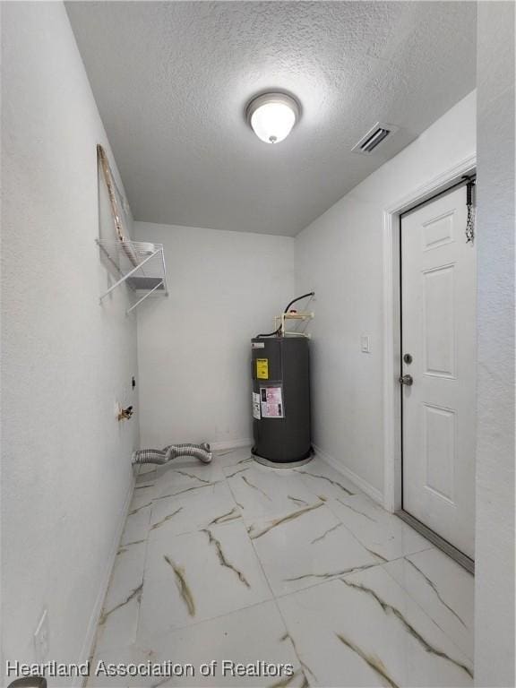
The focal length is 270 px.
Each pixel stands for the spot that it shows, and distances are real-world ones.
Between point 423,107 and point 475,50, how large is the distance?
0.27 meters

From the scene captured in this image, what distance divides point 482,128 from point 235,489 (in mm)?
2337

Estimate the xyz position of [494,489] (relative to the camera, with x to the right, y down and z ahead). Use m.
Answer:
(0.51, 0.32, 0.59)

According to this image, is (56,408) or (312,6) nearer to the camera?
(56,408)

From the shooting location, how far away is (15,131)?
0.63 metres

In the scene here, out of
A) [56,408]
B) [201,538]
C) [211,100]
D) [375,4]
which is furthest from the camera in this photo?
[201,538]

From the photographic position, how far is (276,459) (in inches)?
98.8

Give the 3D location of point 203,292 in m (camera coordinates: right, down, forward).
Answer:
(-0.57, -0.54, 2.85)

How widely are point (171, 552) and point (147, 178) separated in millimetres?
2419

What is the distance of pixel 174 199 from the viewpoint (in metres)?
2.24

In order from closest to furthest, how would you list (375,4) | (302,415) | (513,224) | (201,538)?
(513,224), (375,4), (201,538), (302,415)

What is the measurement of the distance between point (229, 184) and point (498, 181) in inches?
72.8

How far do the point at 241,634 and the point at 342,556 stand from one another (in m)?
0.65

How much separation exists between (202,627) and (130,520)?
36.2 inches

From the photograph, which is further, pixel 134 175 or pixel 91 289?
pixel 134 175

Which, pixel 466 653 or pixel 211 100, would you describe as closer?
pixel 466 653

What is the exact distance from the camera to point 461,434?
1.49 m

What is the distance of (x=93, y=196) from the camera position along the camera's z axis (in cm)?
124

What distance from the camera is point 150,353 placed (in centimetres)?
271

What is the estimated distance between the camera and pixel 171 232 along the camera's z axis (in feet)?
8.97

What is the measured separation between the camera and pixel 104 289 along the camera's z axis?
1.39 meters

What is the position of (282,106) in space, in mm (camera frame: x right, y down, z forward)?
(119, -1147, 1309)

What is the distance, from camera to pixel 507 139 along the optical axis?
1.84 ft
